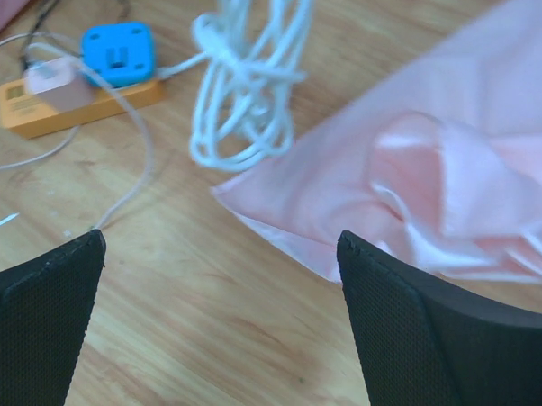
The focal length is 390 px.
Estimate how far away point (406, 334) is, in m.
0.089
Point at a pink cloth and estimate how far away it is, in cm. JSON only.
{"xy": [462, 166], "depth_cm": 27.0}
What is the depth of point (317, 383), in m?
0.318
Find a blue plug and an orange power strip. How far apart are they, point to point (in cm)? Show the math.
Blue plug: at (118, 45), depth ≈ 35.8 cm
Orange power strip: at (27, 115), depth ≈ 37.3 cm
Difference in the image plane ≈ 11.2 cm
Depth difference = 37.3 - 35.8 = 1.5 cm
Straight-line distance = sqrt(difference in the image plane^2 + depth difference^2) = sqrt(11.2^2 + 1.5^2) = 11.3 cm
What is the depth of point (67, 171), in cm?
39.0
